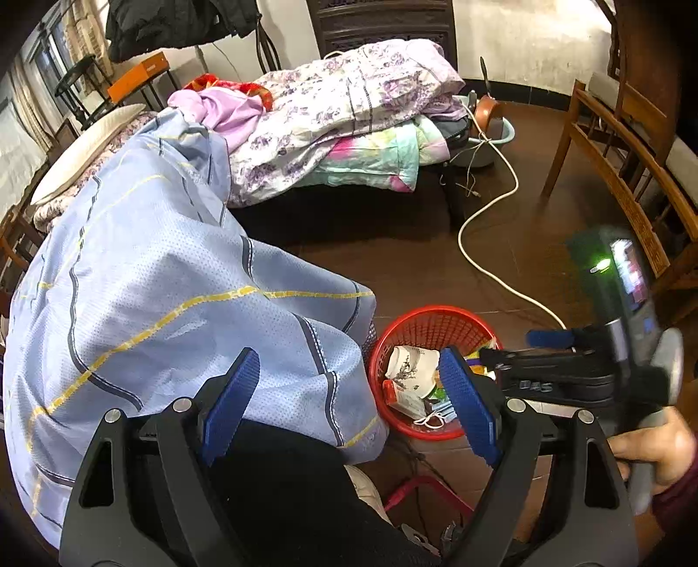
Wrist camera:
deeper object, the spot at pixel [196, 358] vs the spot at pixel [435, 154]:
The spot at pixel [435, 154]
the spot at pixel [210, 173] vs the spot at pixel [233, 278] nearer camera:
The spot at pixel [233, 278]
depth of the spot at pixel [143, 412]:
119 mm
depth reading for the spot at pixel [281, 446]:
127 mm
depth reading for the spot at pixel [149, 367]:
129 mm
